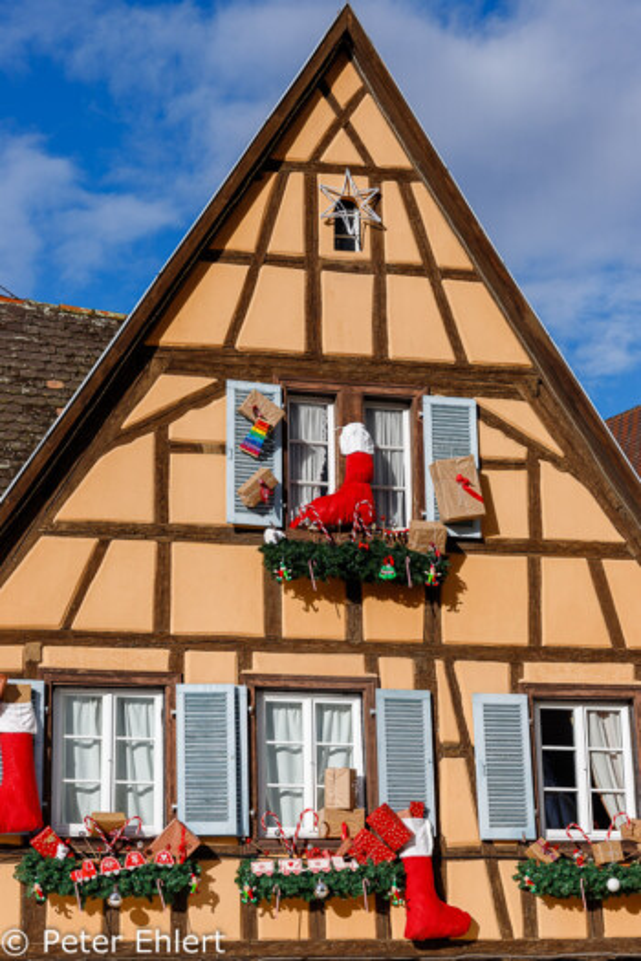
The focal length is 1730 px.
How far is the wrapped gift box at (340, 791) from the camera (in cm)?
1282.8
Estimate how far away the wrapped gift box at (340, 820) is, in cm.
1280.5
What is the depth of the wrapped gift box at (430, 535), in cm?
1350.8
